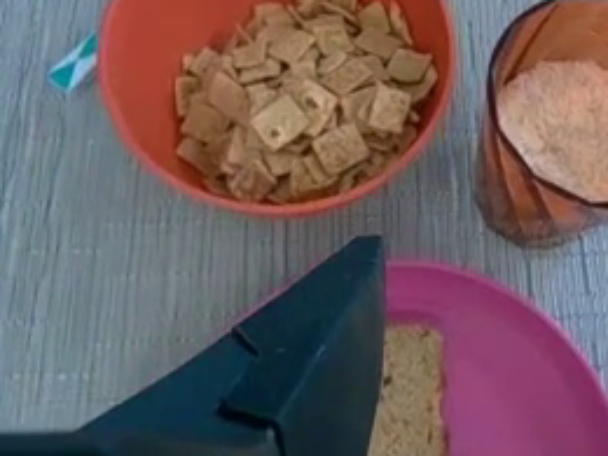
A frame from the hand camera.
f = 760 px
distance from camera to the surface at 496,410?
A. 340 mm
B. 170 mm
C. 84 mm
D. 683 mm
A. 340 mm

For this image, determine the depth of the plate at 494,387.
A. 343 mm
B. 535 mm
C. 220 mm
A. 343 mm

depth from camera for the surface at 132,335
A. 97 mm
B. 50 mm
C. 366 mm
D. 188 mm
C. 366 mm

